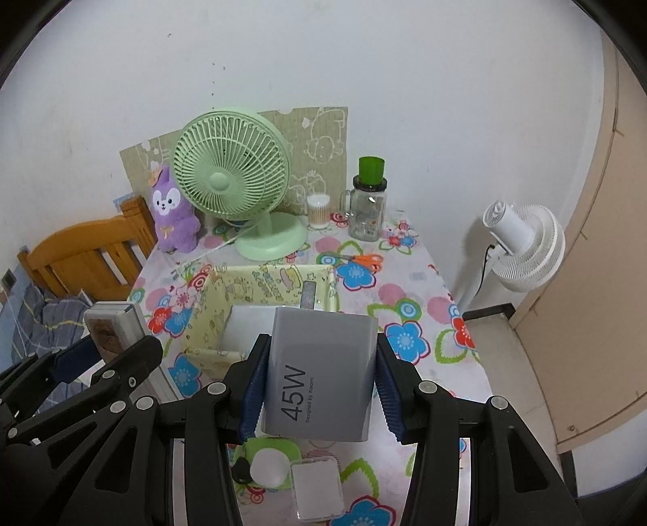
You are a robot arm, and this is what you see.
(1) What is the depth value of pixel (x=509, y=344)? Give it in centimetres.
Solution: 109.4 cm
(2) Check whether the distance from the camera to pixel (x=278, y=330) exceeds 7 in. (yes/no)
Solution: No
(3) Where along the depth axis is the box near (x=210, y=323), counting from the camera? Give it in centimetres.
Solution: 34.8 cm
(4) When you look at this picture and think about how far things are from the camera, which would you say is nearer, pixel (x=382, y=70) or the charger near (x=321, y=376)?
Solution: The charger near (x=321, y=376)
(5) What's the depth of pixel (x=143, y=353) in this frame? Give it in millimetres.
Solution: 103 mm
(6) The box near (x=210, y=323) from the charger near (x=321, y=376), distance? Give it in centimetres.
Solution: 30.7 cm
